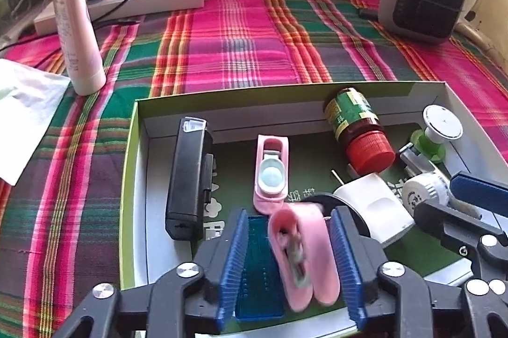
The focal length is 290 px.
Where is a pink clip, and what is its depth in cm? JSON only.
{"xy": [270, 172], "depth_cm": 15.2}
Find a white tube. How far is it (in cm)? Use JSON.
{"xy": [78, 43], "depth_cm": 16.9}
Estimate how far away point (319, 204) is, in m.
0.14
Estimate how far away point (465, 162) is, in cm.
20.4
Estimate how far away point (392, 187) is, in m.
0.18
